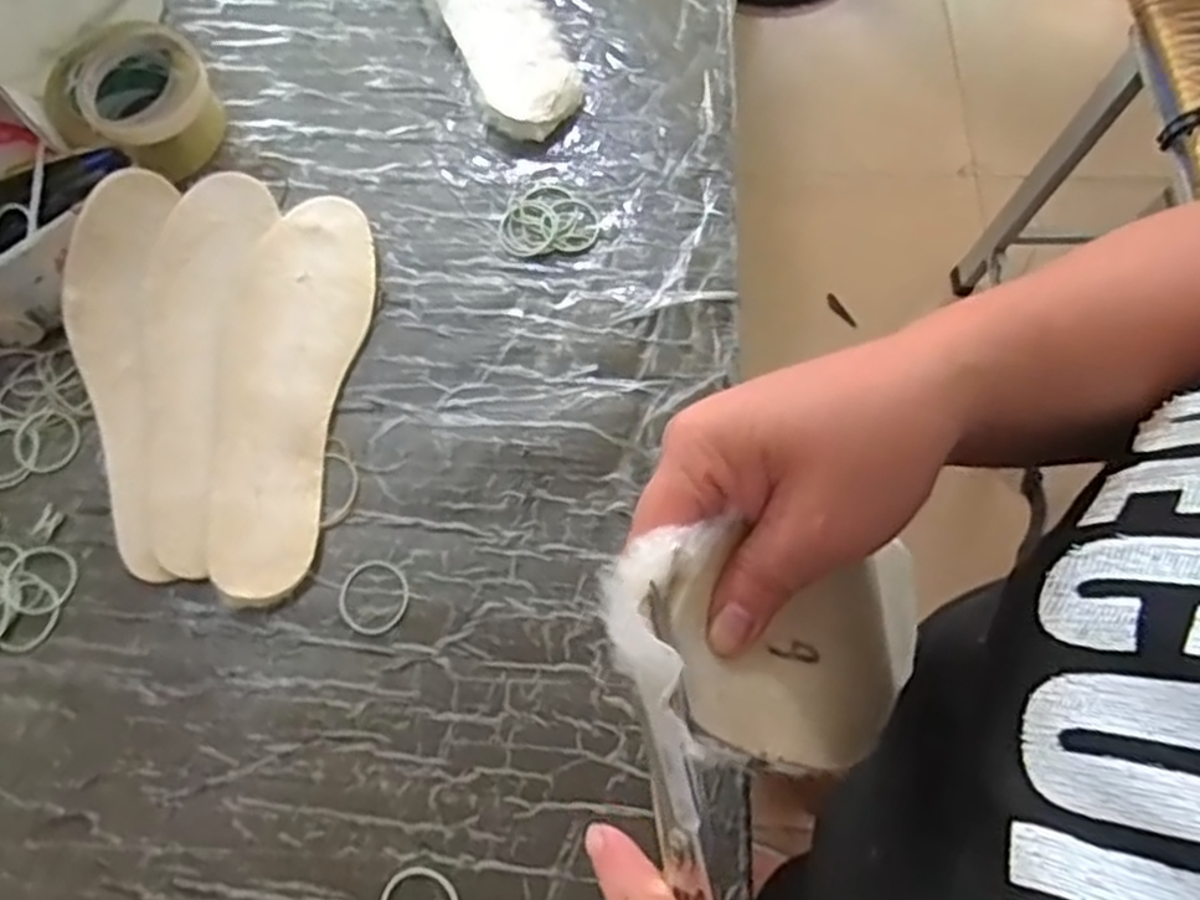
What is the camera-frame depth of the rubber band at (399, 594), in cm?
52.7
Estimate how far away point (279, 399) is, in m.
0.57
